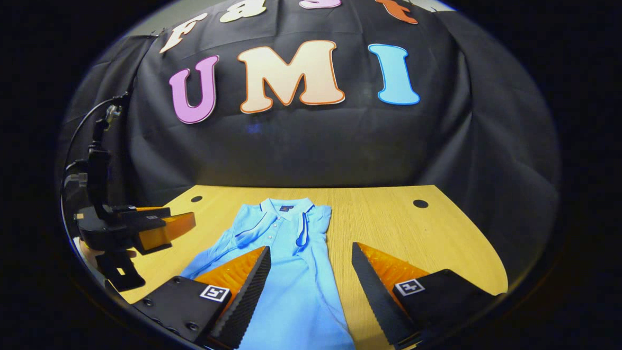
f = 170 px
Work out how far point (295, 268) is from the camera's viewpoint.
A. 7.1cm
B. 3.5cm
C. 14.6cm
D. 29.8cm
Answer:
D. 29.8cm
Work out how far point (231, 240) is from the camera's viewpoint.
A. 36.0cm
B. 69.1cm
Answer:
A. 36.0cm
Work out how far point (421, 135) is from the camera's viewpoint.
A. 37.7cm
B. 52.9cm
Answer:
B. 52.9cm
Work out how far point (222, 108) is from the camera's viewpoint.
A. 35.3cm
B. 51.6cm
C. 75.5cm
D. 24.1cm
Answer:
B. 51.6cm
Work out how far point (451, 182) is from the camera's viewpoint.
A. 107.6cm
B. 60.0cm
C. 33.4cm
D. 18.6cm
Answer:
B. 60.0cm
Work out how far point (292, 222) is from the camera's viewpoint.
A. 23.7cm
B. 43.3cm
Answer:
B. 43.3cm
